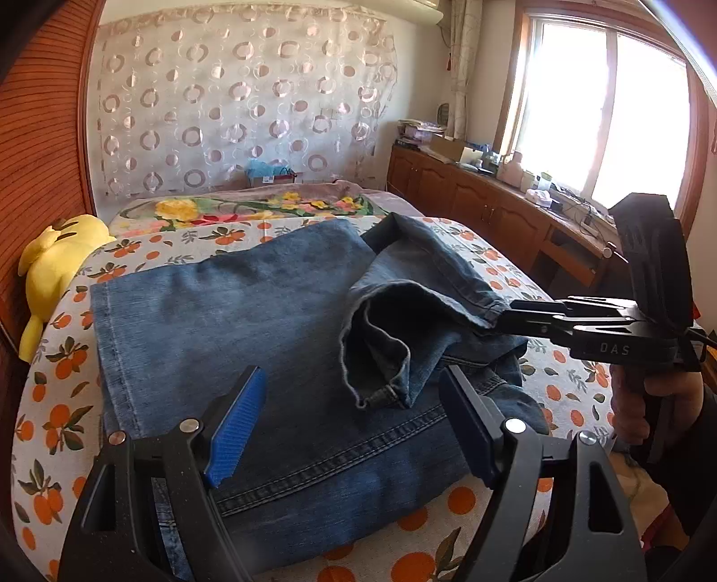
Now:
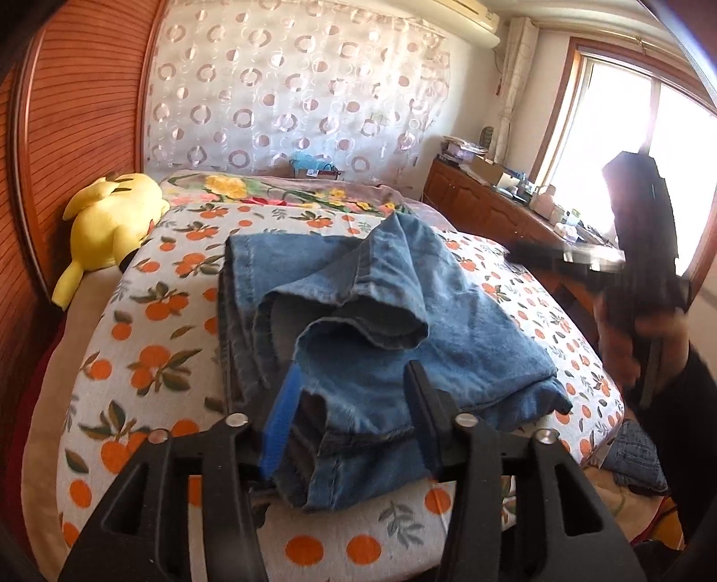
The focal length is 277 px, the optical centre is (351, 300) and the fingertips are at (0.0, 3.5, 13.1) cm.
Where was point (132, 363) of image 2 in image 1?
[46, 423]
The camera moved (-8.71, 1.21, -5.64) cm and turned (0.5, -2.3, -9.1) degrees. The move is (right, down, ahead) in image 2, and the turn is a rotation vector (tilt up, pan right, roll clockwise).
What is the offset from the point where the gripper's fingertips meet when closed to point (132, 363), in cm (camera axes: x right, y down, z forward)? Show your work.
In image 1: (46, 423)
Lens distortion: too large to triangulate
Depth ≈ 16.0 cm
Right of the camera ≈ -17.0 cm
Down from the camera ≈ 4.9 cm
From the fingertips = (right, down, depth) − fingertips = (-17.0, 4.9, 16.0) − (0.0, 3.5, 13.1) = (-17.0, 1.4, 2.9) cm
Would the fingertips close on that exact spot? no
